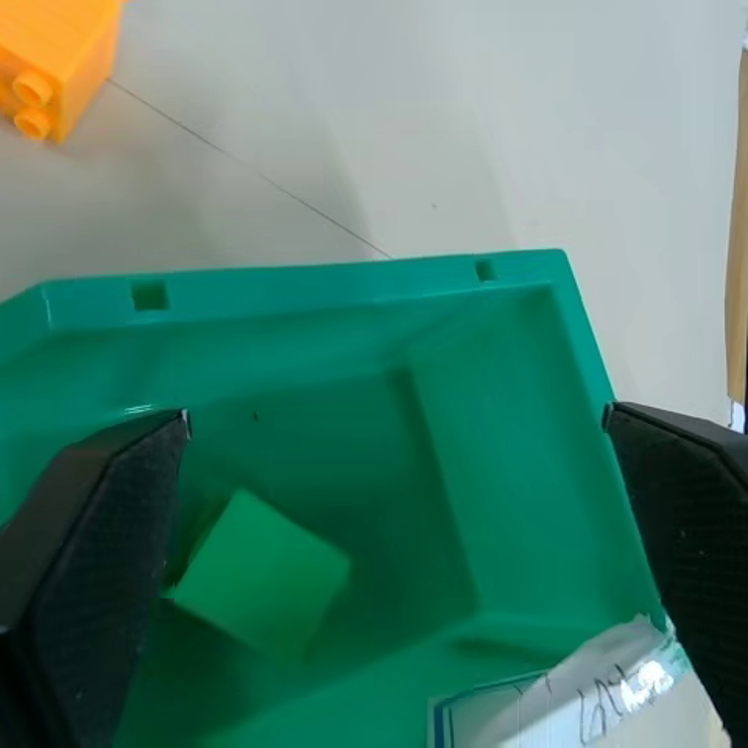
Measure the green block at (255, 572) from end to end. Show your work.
Real size ~ 4.0 cm
Edge pixels: (199, 540), (326, 613)
Size in pixels = sqrt((326 - 199)**2 + (613 - 540)**2) = 146 px
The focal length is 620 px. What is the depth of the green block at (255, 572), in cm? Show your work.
Distance = focal length * real size / size in pixels = 620 * 4.0 / 146 = 17.0 cm
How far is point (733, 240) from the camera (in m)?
0.42
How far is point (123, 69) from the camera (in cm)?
20.3
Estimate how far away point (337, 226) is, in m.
0.24
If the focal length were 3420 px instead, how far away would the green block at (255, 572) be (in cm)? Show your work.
Distance = focal length * real size / size in pixels = 3420 * 4.0 / 146 = 93.7 cm
